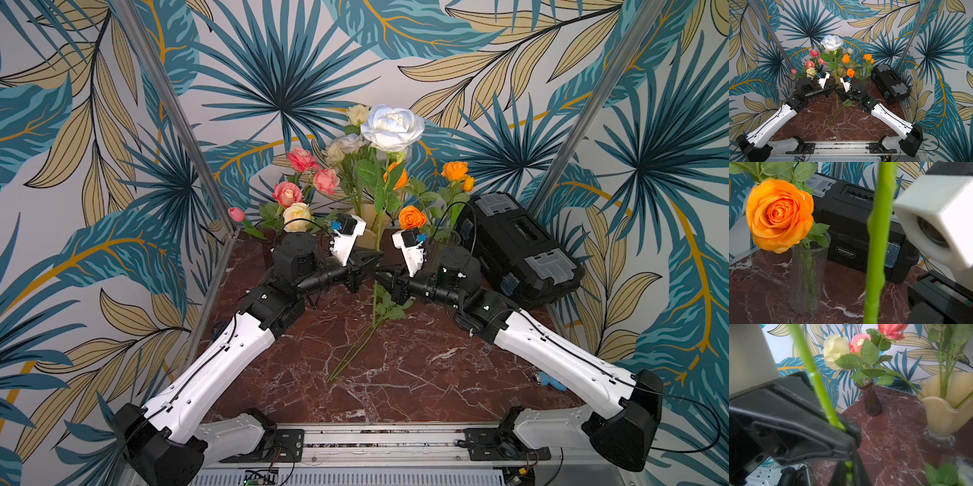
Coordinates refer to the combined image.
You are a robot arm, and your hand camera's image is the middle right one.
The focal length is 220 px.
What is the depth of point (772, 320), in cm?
50.2
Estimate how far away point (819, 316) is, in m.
0.536
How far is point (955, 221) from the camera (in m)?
0.073
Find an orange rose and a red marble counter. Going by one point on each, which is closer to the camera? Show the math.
Orange rose: at (778, 215), depth ≈ 22.1 cm
Red marble counter: at (742, 301), depth ≈ 52.0 cm
Depths: 22.1 < 52.0
Closer to the camera: orange rose
